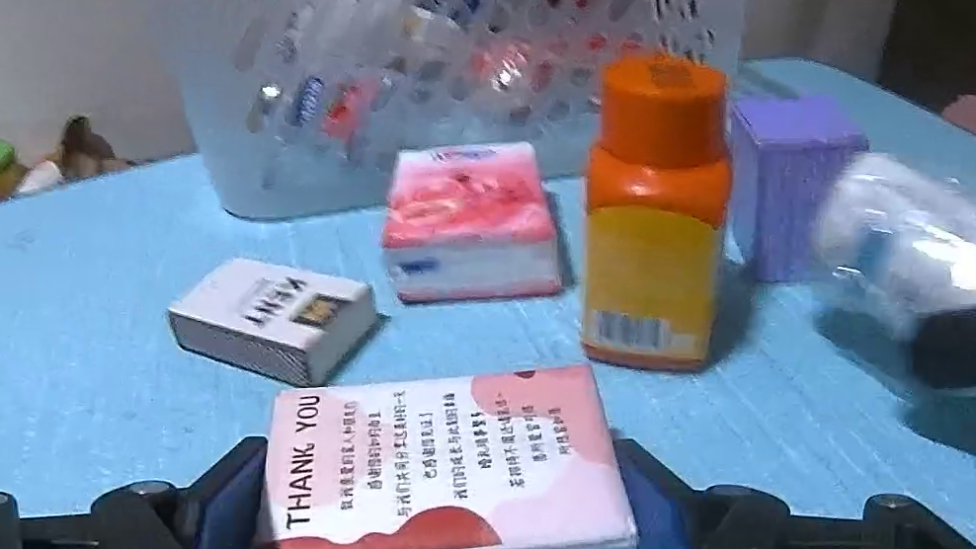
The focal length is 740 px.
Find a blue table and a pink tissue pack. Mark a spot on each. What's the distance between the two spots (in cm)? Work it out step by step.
Blue table: pixel (44, 375), depth ≈ 22.2 cm
Pink tissue pack: pixel (474, 222), depth ≈ 22.4 cm
Difference in the image plane ≈ 15.2 cm
Depth difference = 22.4 − 22.2 = 0.2 cm
Total distance = √(difference in the image plane² + depth difference²) = √(15.2² + 0.2²) = 15.2 cm
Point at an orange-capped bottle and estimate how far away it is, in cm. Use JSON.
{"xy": [652, 217], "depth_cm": 17.1}
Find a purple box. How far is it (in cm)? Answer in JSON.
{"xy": [790, 183], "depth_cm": 20.3}
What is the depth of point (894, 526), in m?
0.083
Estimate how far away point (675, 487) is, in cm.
11.3
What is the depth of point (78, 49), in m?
0.911
